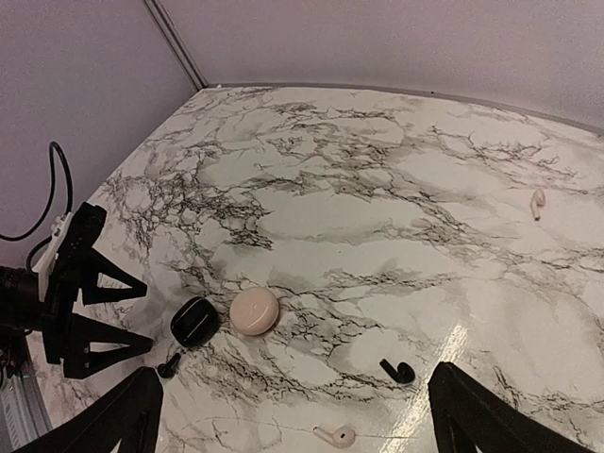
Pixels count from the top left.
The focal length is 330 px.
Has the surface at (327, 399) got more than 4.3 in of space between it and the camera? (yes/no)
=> yes
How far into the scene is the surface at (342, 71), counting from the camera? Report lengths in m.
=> It's 0.543 m away.
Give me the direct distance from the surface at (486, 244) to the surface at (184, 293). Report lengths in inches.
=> approx 13.1 in
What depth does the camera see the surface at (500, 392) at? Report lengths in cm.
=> 18.9 cm or so.
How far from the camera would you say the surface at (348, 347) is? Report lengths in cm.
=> That's 26.1 cm.
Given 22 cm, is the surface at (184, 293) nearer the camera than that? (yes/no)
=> no
